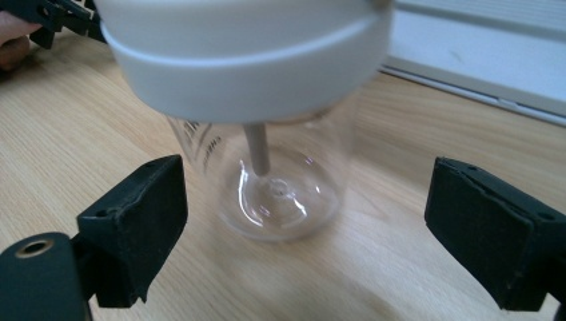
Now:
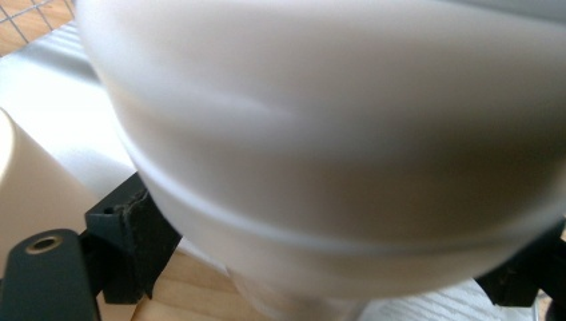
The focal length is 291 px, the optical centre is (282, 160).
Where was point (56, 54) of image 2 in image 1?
out of view
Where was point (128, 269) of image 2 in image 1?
on the gripper
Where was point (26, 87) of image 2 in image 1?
out of view
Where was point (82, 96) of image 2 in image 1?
out of view
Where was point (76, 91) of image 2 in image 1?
out of view
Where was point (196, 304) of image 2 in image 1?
[381, 87]
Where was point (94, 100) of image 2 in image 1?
out of view
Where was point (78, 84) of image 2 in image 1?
out of view
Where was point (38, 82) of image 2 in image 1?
out of view
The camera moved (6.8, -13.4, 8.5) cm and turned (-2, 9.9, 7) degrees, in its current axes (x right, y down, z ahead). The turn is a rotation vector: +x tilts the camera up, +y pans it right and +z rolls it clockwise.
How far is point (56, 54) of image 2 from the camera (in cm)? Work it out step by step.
Match in image 1: out of view, so can't triangulate
Estimated depth ≈ 24.5 cm
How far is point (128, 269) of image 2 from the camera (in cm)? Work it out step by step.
Match in image 1: it moves with the camera, so can't triangulate
Estimated depth ≈ 6.6 cm
